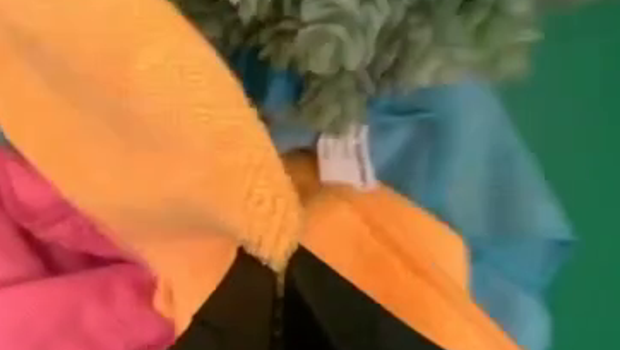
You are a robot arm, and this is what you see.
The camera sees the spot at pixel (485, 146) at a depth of 225 millimetres.
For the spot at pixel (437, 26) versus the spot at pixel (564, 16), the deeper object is the spot at pixel (564, 16).
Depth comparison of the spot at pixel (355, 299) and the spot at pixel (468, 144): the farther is the spot at pixel (468, 144).
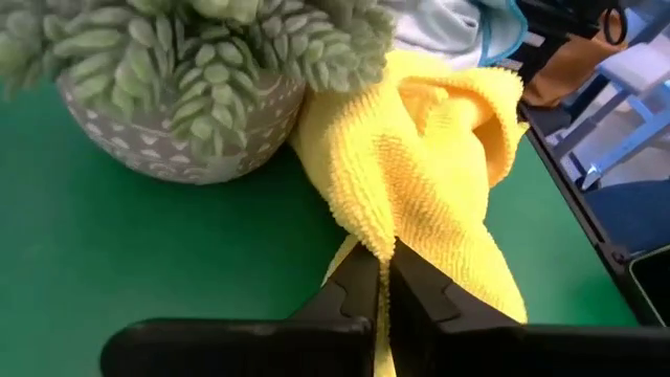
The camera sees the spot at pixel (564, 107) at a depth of 950 millimetres.
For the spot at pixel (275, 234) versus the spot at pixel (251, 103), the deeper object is the spot at pixel (275, 234).
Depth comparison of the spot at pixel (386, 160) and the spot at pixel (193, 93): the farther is the spot at pixel (386, 160).
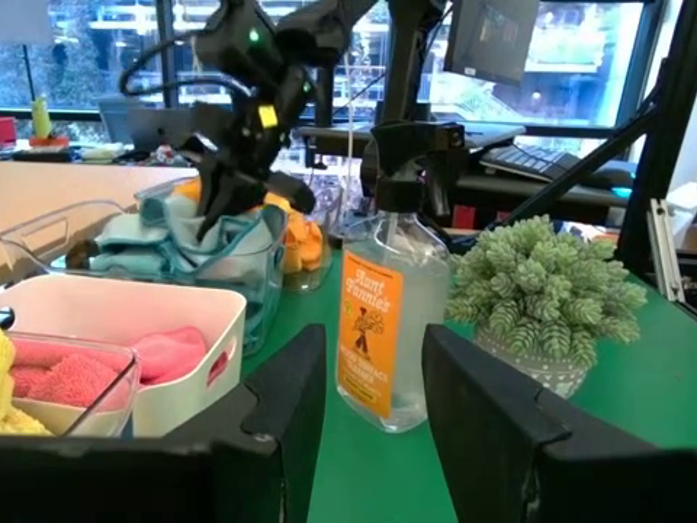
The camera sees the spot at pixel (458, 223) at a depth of 1074 millimetres.
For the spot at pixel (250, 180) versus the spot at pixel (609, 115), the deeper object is the spot at pixel (609, 115).
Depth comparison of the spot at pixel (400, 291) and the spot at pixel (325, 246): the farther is the spot at pixel (325, 246).
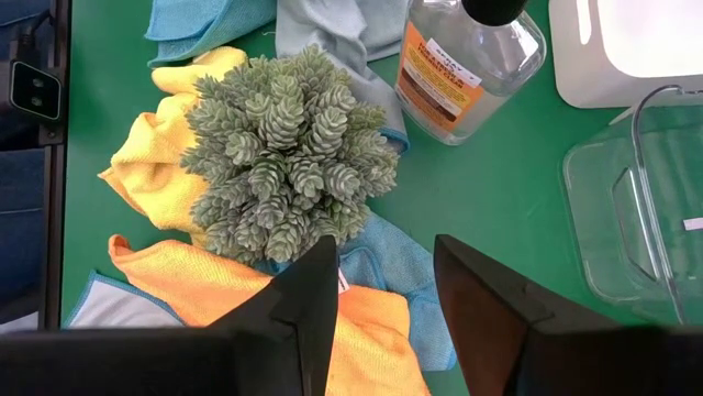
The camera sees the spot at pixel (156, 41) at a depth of 365 millimetres.
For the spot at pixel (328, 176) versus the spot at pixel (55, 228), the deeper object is the spot at pixel (55, 228).
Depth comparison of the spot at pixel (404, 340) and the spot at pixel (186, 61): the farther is the spot at pixel (186, 61).
